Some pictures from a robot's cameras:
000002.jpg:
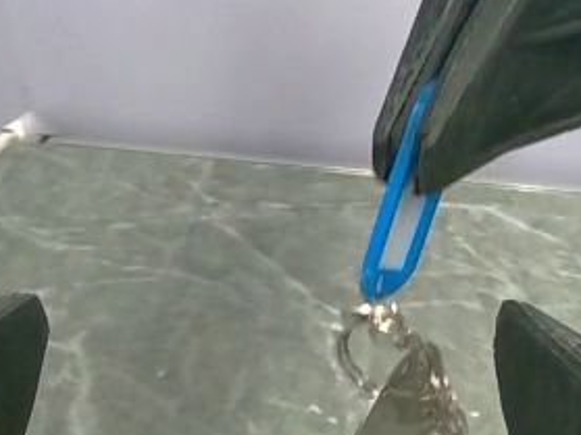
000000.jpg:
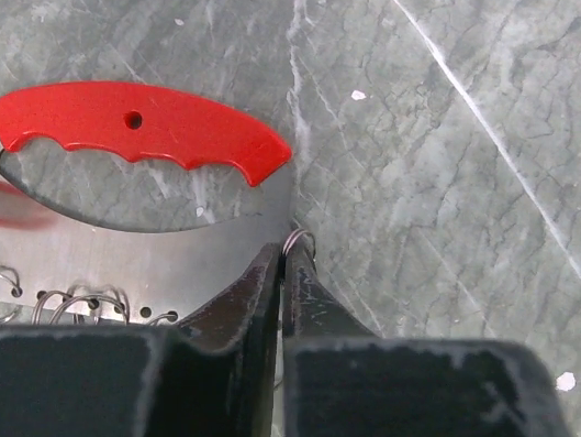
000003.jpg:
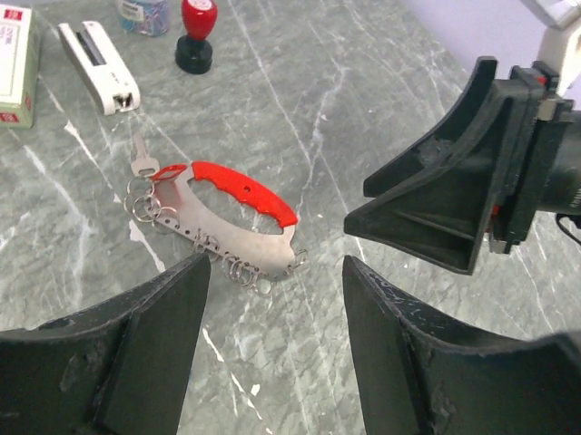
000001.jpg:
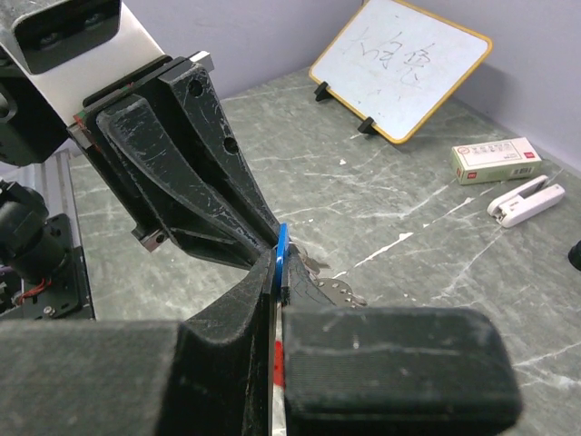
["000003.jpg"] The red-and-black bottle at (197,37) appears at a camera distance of 14.6 in.
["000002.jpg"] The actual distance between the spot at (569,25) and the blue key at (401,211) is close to 2.2 in.
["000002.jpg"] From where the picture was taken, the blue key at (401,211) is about 6.4 in away.
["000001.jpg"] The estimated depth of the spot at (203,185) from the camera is 7.0 in.
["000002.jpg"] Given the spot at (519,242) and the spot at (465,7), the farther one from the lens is the spot at (519,242).
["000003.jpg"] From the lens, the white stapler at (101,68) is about 13.1 in away.
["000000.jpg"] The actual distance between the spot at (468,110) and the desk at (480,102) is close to 0.2 in.
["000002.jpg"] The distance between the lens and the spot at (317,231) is 27.5 in.
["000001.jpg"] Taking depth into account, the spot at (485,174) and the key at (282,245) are 19.2 in apart.
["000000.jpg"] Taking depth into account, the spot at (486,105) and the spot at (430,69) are 1.0 in apart.
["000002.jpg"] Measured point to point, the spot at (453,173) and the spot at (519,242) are 21.0 in apart.
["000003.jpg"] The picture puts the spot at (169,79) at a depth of 15.3 in.
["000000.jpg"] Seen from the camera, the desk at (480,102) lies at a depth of 6.3 in.
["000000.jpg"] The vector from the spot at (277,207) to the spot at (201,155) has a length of 1.3 in.
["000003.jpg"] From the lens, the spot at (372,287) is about 4.1 in away.
